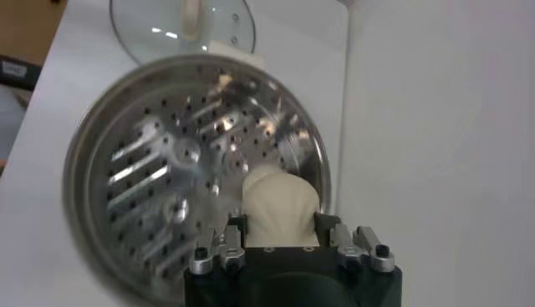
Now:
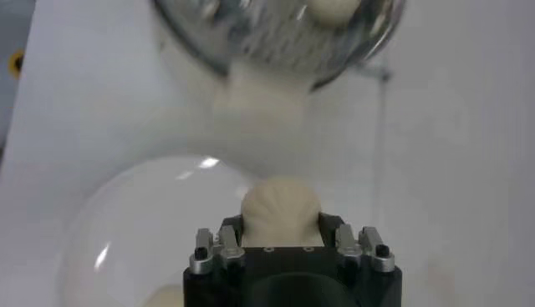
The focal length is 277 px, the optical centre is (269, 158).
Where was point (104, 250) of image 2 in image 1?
out of view
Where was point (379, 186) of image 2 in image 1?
out of view
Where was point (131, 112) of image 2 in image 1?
[79, 284]
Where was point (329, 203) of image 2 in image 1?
out of view
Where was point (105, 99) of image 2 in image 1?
[54, 274]
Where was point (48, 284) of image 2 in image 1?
out of view
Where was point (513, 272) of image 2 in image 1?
out of view
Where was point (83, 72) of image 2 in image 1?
[34, 250]
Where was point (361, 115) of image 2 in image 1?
hidden
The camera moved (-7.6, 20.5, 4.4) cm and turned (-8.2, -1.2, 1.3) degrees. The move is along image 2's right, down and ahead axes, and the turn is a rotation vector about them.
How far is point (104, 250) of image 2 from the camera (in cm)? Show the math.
Match in image 1: out of view, so can't triangulate
Depth by eye ≈ 37.1 cm
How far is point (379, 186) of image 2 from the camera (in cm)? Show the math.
Match in image 1: out of view, so can't triangulate
Depth by eye ≈ 55.6 cm
